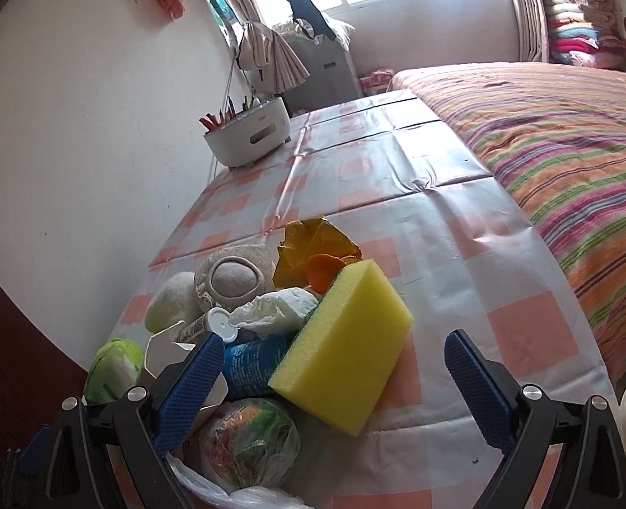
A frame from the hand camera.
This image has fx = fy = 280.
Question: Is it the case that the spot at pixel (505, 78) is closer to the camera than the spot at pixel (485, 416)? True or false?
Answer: false

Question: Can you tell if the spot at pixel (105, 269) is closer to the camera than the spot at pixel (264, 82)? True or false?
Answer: true

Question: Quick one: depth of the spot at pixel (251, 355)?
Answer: 0.163 meters

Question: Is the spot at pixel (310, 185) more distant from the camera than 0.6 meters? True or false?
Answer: false

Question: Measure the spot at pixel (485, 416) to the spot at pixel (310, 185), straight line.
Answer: 0.390 meters

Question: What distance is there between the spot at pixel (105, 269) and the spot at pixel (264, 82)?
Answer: 1.465 meters

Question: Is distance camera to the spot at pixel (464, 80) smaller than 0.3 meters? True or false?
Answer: false

